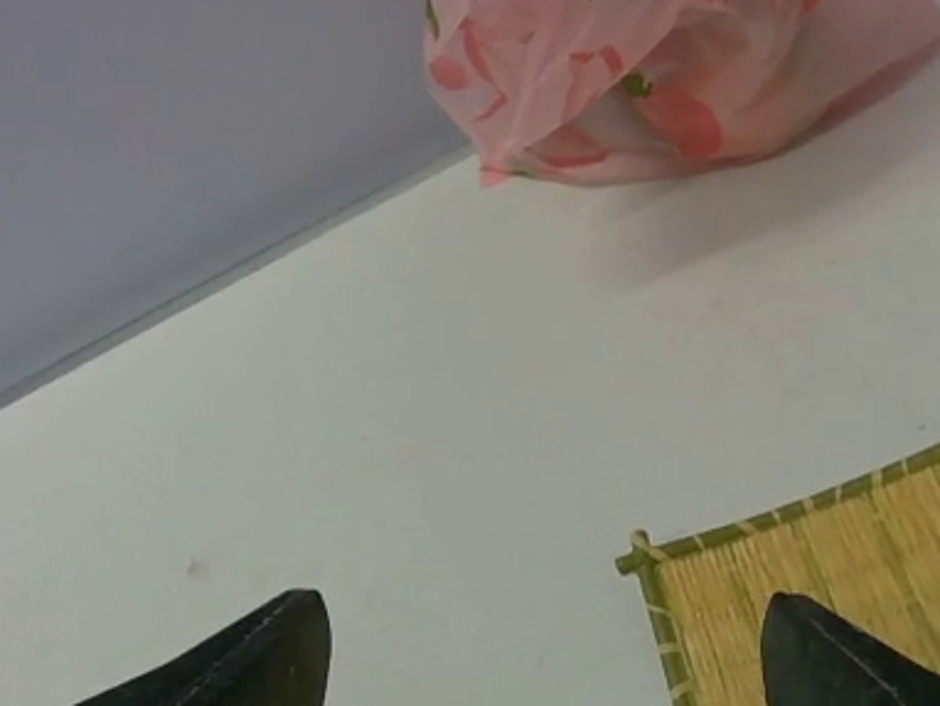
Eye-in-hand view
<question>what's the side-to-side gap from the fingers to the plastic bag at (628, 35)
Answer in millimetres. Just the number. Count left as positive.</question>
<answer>-37</answer>
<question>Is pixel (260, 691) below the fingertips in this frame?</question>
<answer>yes</answer>
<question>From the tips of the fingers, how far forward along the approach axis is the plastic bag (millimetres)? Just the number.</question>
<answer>353</answer>
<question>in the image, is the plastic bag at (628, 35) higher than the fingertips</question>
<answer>yes</answer>
